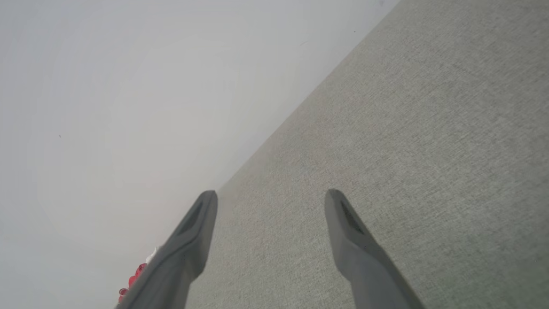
Depth comparison of point 497,249 and point 506,103: the farther is point 506,103.
The depth of point 236,23 is 19.7 inches.
From the viewpoint of this photo, point 295,236 is 9.8 inches away.
In camera coordinates, point 462,58 has a depth of 8.0 inches.
Of point 183,269 and point 468,120, nearest the camera position is point 183,269.
